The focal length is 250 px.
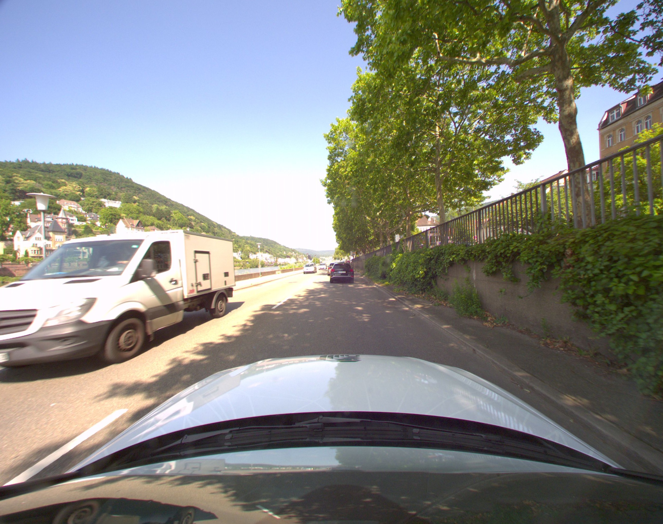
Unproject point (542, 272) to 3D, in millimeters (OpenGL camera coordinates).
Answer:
(3408, -189, -4107)

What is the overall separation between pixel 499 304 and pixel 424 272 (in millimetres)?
3821

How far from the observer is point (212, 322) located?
672 centimetres

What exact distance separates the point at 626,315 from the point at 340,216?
35.2m

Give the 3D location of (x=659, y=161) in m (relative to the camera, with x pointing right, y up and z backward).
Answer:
(3.58, 1.09, -2.75)

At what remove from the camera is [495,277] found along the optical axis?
5.51m

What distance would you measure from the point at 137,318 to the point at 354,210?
2308 centimetres

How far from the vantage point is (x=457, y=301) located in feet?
20.3

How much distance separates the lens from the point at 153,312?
4.76m

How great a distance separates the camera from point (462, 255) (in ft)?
21.0

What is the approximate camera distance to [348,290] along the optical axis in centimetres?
1348

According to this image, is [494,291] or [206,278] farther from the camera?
[206,278]

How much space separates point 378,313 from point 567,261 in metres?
4.63

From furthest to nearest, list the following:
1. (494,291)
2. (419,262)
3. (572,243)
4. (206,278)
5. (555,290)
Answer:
(419,262), (206,278), (494,291), (555,290), (572,243)

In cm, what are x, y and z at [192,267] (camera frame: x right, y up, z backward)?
(-352, -17, -608)

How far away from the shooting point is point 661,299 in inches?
83.3

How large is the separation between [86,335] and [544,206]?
26.7ft

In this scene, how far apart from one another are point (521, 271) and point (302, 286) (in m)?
13.1

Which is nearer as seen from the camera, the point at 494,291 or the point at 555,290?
the point at 555,290

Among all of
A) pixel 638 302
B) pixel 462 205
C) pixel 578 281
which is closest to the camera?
pixel 638 302

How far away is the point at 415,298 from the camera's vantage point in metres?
9.07

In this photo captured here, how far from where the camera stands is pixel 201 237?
21.5 feet

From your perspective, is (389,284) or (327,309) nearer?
(327,309)
